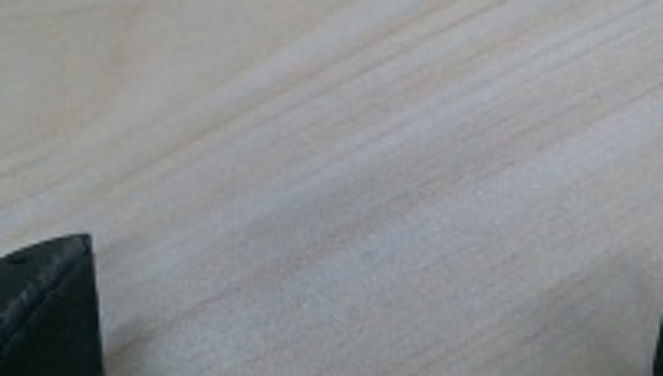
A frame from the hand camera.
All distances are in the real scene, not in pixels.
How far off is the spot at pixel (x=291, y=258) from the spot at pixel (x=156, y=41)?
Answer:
5.6 cm.
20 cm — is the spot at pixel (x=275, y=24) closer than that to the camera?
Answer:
Yes.
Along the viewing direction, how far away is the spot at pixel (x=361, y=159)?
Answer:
13.2 cm.
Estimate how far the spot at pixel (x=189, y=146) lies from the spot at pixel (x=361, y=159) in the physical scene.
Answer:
3.2 cm.
